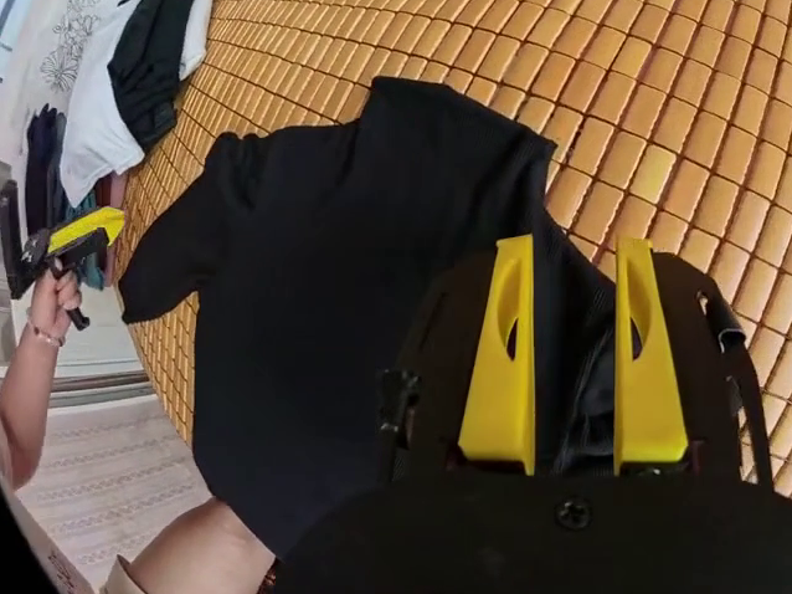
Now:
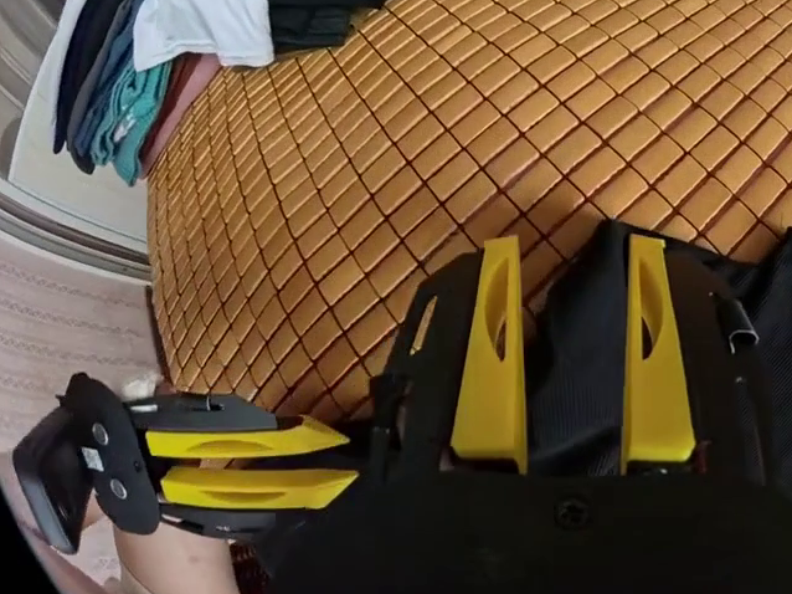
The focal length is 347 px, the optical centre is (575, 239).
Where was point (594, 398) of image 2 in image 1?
[277, 257]
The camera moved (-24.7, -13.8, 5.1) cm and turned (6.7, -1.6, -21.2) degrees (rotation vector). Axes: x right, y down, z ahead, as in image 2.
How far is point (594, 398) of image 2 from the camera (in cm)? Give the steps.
Same point in image 1: (277, 257)
Lens distortion: too large to triangulate
Depth by eye ≈ 18.5 cm
